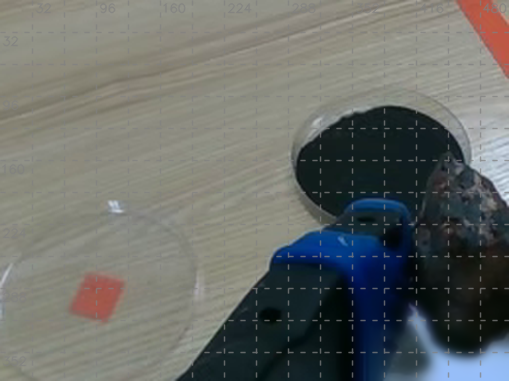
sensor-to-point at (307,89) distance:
43 centimetres
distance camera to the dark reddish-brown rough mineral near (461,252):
14 centimetres
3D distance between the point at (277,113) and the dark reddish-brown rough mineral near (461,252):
28 centimetres
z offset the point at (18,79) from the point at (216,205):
7 centimetres
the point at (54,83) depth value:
45 centimetres
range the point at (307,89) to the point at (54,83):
14 centimetres
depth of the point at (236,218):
38 centimetres
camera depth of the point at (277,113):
42 centimetres
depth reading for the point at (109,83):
45 centimetres
